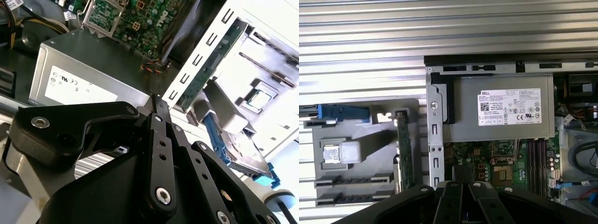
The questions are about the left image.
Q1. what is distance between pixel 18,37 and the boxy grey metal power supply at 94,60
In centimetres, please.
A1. 20.0 cm

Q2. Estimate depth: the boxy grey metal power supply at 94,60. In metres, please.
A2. 0.219 m

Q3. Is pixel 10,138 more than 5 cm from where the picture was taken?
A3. yes

